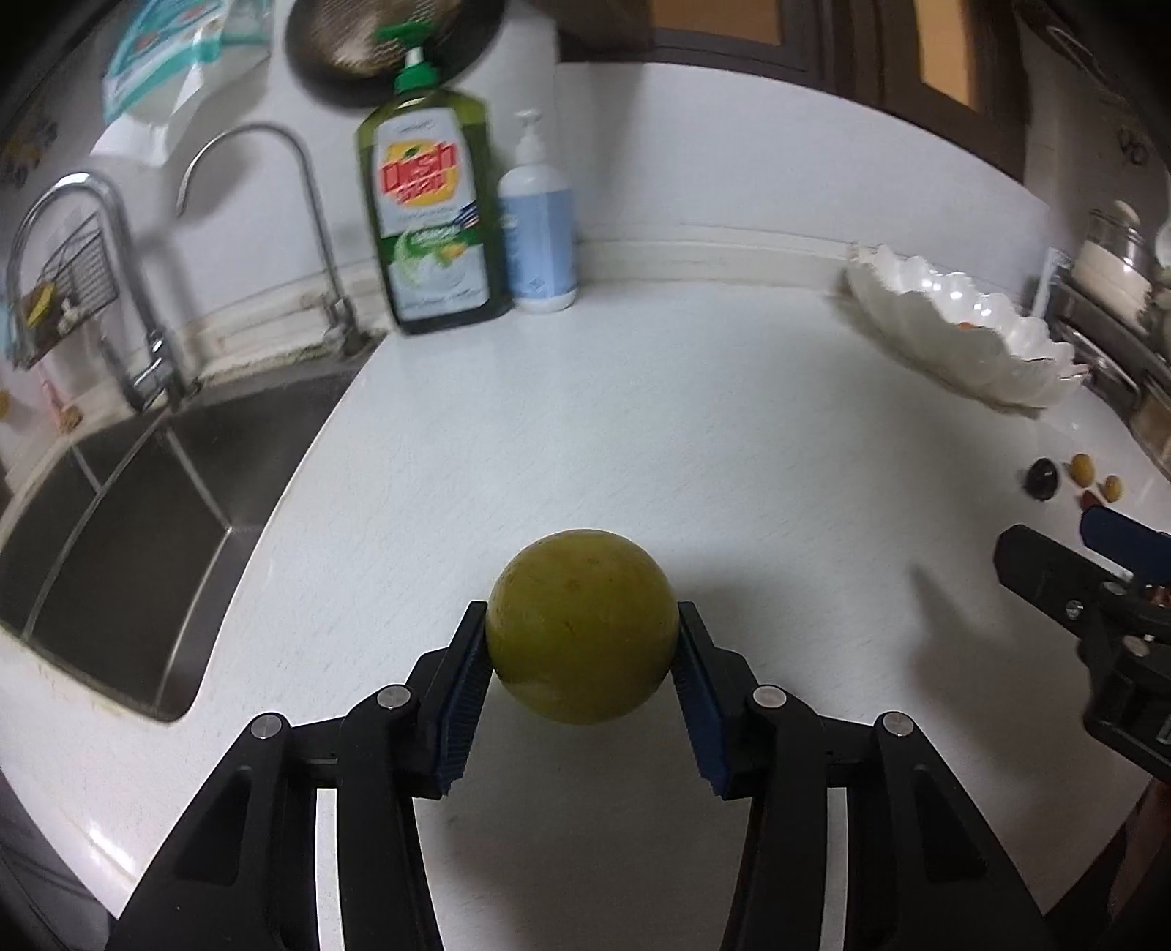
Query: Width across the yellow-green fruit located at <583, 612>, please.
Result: 4 centimeters
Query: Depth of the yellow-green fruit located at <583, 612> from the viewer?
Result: 9 centimeters
